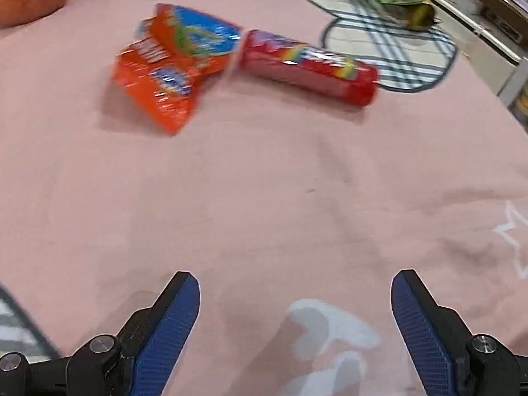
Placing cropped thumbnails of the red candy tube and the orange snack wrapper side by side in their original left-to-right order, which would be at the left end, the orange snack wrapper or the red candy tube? the orange snack wrapper
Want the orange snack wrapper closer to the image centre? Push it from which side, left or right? left
